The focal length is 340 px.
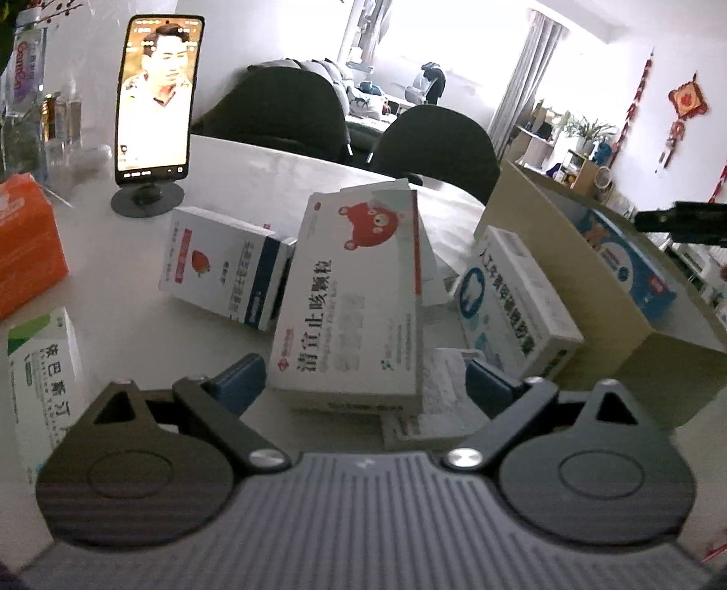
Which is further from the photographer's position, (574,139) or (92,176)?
(574,139)

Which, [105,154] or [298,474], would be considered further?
[105,154]

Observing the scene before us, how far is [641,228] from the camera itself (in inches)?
9.46

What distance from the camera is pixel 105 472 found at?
44mm

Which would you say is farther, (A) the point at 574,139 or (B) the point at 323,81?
(A) the point at 574,139

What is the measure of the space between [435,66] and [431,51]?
1.402ft

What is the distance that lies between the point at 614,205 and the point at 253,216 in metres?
3.38

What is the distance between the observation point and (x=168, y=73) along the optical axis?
0.719 feet

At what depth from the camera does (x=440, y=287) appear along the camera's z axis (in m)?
0.22

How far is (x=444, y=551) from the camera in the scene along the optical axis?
0.04 m

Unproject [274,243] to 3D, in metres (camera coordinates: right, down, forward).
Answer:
(-0.054, -0.022, 0.194)

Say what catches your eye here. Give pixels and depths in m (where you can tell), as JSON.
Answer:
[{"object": "white-and-blue strawberry box", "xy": [223, 268], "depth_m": 0.196}, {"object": "green-white box", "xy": [43, 377]}, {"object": "stand", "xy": [147, 200], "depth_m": 0.295}, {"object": "blue-circle box", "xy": [514, 300], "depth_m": 0.211}, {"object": "orange tissue box", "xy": [23, 245]}, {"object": "red bear", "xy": [372, 225], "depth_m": 0.198}]

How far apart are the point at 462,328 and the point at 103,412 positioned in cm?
26.3

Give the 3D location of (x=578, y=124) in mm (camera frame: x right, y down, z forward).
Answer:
(2258, -1677, 2785)

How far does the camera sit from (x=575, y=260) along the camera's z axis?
0.21 metres

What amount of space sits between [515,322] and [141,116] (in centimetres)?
34.3

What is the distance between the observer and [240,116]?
0.95 meters

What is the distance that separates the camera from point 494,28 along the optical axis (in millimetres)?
3374
